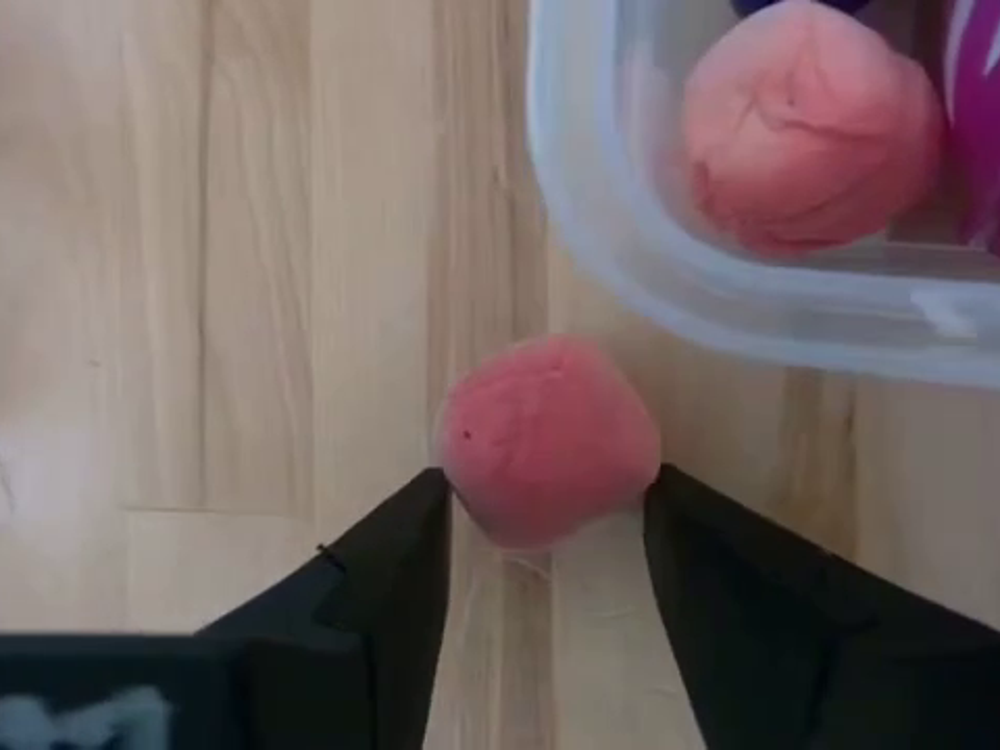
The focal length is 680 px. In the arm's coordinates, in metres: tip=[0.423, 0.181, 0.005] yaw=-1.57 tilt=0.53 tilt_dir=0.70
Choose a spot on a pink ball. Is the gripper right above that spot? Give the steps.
Pink ball: at (548, 440)
Going straight down, the gripper lands at: (544, 492)
Offset right in the picture ≈ 0.005 m
Offset up in the picture ≈ 0.010 m
Picture right, in the arm's axes = (cos(yaw), sin(yaw)) = (cos(-1.57), sin(-1.57)) = (0.001, -1.000)
Picture up, in the arm's axes = (-sin(yaw), cos(yaw)) = (1.000, 0.001)
Move = offset right · picture right + offset up · picture up = 0.005 · (0.001, -1.000) + 0.010 · (1.000, 0.001) = (0.010, -0.005) m
Target = tip + move = (0.423, 0.181) + (0.010, -0.005) = (0.433, 0.176) m
Length of the move = √(0.010² + (-0.005)²) = 0.011 m
Lined up (within 0.02 m)? 0.011 < 0.02, so yes
